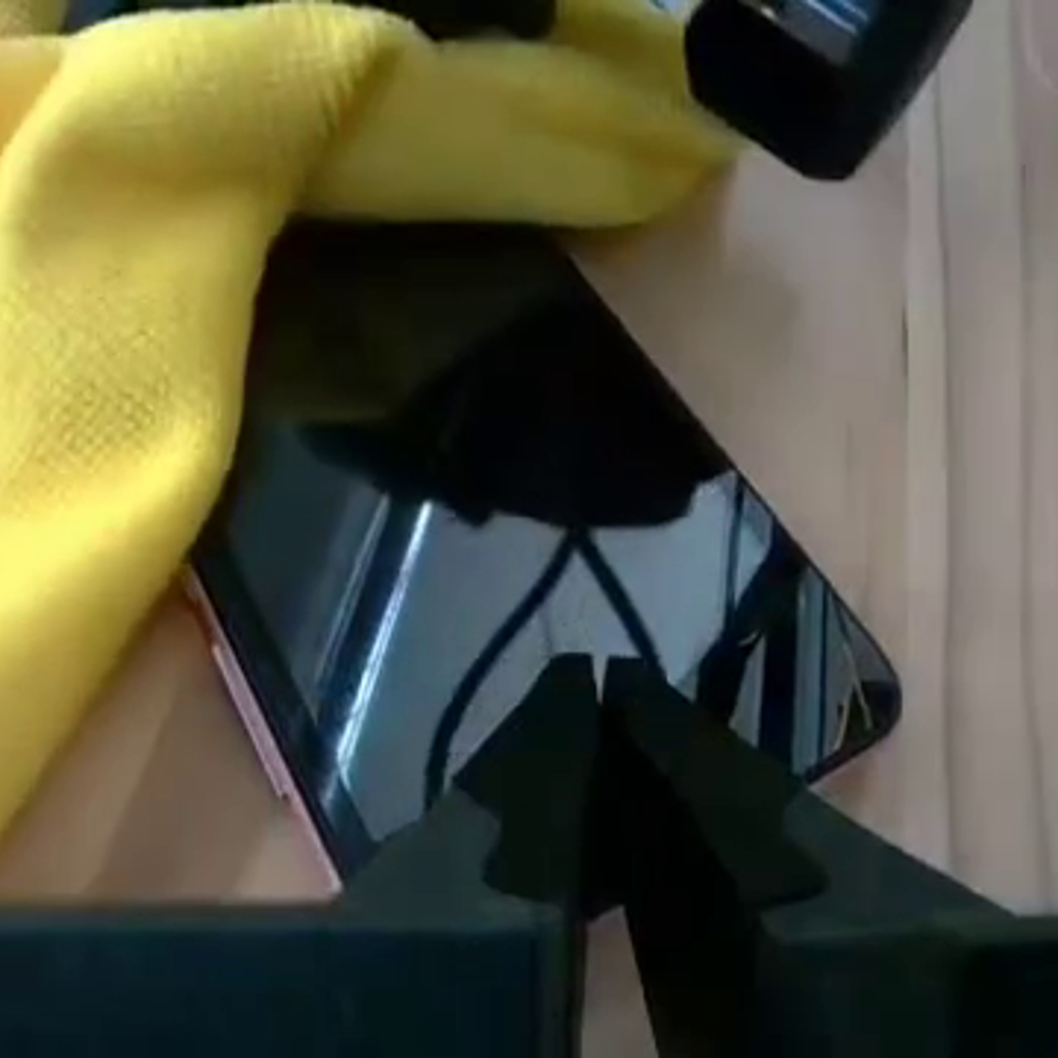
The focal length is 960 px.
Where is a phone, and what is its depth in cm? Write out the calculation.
Pixel: (486, 515)
Endpoints: (258, 748), (685, 406)
Span in the image = √((685 − 258)² + (748 − 406)²) = 547 px
True span ≈ 8.1 cm
Depth = focal length × true span ÷ span in the image = 960 × 8.1 ÷ 547 = 14.2 cm
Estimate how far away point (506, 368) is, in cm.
15.0
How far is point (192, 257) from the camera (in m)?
0.133
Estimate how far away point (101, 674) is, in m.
0.125
